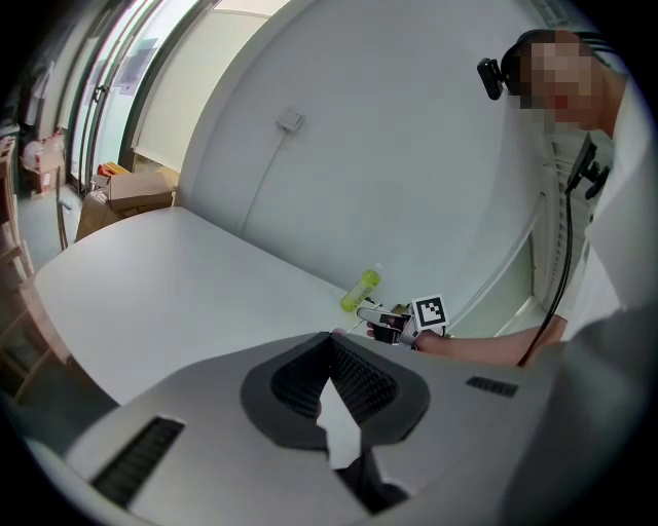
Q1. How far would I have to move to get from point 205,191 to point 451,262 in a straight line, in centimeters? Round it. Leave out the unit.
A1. 145

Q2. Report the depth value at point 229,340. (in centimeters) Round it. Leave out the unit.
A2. 28

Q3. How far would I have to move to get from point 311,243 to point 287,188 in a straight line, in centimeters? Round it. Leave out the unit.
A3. 27

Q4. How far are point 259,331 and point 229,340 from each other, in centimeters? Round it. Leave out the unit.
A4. 7

